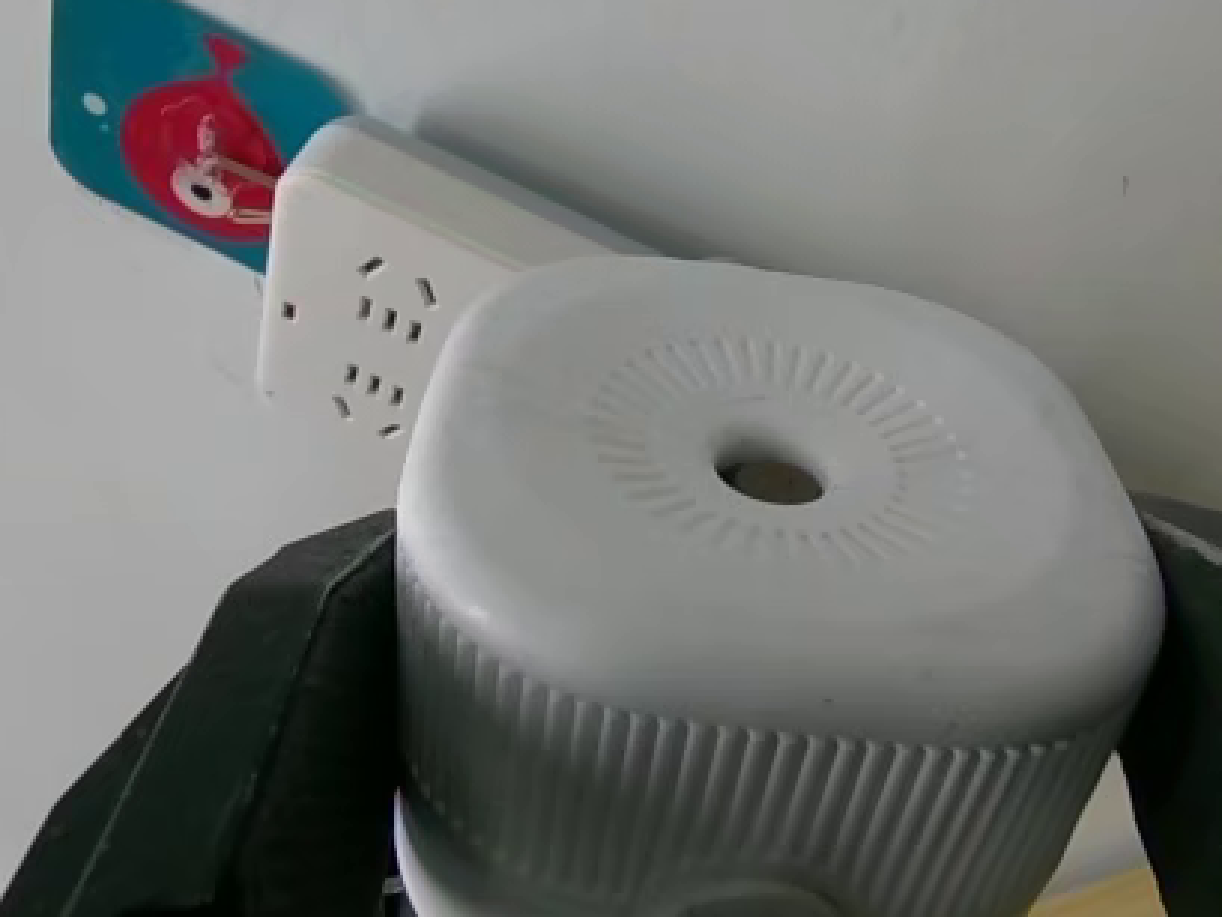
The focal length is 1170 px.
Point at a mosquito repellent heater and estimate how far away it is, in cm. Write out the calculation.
Pixel: (781, 595)
Edge pixels: (401, 629), (1136, 693)
Size in the image = √((1136 - 401)² + (693 - 629)²) = 738 px
Real size ≈ 4.9 cm
Depth = focal length · real size / size in the image = 1170 · 4.9 / 738 = 7.8 cm
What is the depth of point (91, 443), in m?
0.382
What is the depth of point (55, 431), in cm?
38.1
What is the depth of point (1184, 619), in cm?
8.1
